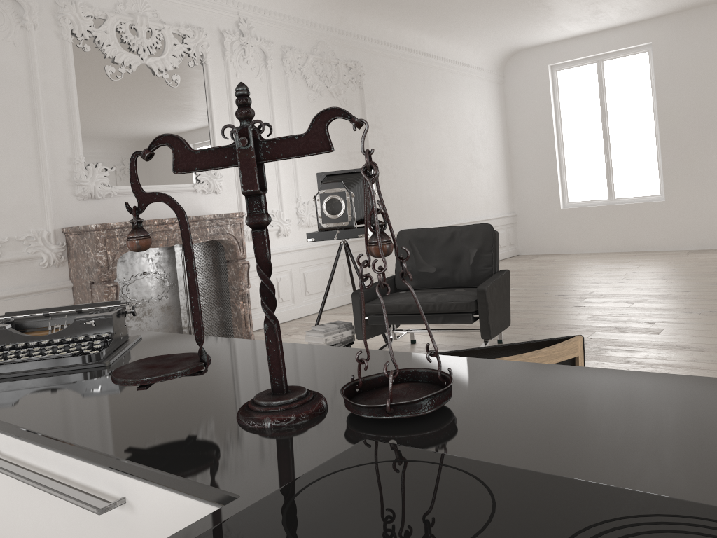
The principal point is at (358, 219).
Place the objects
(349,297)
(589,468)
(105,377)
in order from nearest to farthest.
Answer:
(589,468) → (105,377) → (349,297)

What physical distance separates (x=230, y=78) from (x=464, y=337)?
3498 mm

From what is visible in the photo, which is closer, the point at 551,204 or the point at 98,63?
the point at 98,63

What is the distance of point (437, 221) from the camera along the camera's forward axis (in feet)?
31.3

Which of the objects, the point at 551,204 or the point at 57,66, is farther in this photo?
the point at 551,204

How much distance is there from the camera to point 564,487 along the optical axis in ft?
1.90

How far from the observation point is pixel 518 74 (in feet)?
38.1

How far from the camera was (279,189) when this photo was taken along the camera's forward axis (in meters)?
6.87

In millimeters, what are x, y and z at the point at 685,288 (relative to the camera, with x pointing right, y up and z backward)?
(3461, -736, -6559)

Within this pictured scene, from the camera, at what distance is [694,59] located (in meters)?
9.83

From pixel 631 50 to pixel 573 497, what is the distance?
11.4m

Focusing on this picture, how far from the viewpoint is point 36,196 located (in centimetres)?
480

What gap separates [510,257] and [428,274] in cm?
704

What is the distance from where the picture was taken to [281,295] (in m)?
6.78

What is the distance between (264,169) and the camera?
92cm

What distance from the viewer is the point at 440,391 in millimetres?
819

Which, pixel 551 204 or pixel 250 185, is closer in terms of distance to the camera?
pixel 250 185

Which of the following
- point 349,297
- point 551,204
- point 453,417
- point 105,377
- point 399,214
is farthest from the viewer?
point 551,204

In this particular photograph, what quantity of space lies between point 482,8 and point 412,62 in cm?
125

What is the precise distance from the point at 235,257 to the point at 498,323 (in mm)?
2598

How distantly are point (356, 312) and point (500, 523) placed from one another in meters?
3.88

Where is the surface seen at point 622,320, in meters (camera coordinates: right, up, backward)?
(2.28, -0.87, -5.33)

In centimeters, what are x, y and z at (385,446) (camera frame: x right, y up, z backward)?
(3, -26, -72)
